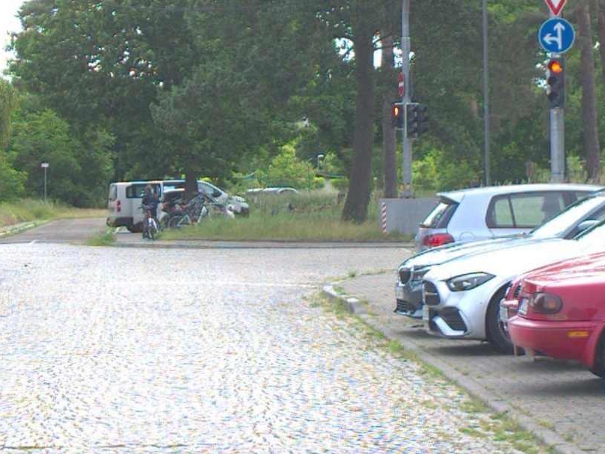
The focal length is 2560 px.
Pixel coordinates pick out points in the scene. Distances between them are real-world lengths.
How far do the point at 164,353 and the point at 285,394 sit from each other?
427 cm

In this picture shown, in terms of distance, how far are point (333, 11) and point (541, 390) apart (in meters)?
50.4

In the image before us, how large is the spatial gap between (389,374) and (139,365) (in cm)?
207

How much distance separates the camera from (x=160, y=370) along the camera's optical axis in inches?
816

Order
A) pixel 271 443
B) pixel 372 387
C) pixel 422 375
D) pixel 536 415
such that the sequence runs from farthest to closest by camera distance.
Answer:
1. pixel 422 375
2. pixel 372 387
3. pixel 536 415
4. pixel 271 443

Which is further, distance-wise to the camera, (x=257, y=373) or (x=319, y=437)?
(x=257, y=373)

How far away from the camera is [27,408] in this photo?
17.2 m

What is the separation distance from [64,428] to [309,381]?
424cm

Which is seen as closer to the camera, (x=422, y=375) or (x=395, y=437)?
(x=395, y=437)

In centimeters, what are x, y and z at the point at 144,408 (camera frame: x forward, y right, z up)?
(1719, -106, -121)

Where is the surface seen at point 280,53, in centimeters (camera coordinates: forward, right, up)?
(6893, -60, 464)

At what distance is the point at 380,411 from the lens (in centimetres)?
1727

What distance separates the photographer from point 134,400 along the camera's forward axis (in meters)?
17.8

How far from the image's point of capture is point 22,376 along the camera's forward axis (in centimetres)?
1998

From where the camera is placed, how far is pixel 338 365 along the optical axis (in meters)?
21.4

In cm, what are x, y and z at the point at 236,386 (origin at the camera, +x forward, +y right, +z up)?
(1912, -49, -118)

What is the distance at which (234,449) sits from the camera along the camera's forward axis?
14673mm

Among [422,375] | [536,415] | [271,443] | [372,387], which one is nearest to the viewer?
[271,443]

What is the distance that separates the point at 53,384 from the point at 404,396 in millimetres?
2633

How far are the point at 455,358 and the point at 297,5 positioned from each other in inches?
1849

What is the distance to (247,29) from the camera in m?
73.1

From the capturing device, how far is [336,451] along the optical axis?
1468 cm

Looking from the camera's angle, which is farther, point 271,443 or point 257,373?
point 257,373
